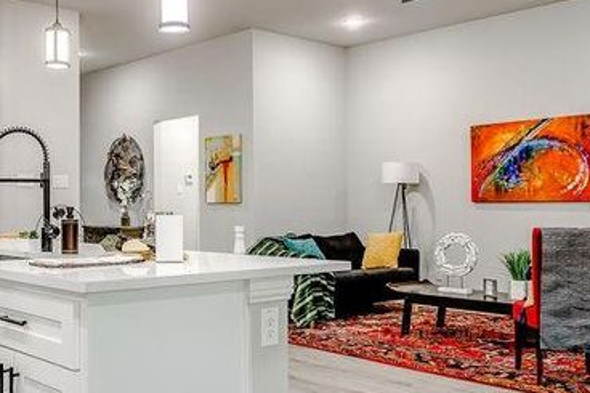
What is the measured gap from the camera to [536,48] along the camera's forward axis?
7.46 metres

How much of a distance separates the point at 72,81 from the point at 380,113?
3633mm

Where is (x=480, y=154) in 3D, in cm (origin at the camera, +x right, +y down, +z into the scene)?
(180, -42, 779)

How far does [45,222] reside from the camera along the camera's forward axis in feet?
9.55

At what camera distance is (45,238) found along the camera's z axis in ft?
9.45

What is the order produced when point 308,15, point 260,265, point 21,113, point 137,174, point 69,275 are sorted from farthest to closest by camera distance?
point 137,174
point 308,15
point 21,113
point 260,265
point 69,275

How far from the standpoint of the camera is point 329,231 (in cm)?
872

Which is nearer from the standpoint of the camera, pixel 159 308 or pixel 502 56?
pixel 159 308

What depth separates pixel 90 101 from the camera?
10.1 meters

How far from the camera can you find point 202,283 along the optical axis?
7.08 feet

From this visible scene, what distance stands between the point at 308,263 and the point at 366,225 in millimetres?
6347

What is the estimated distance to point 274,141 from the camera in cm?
805

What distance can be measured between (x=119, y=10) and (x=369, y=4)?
2.39 m

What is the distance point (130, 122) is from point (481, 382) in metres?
6.16

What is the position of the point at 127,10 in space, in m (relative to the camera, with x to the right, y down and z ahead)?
(-1.65, -1.82, 6.96)

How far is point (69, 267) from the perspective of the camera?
7.07 ft

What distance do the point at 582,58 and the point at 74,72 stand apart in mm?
4686

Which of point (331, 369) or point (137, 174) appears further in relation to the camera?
point (137, 174)

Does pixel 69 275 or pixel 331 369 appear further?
pixel 331 369

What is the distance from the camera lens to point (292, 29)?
800cm

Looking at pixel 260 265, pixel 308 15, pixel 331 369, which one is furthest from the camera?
pixel 308 15

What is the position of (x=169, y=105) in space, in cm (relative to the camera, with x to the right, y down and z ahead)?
(-157, -113, 888)

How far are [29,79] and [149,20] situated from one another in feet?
5.30
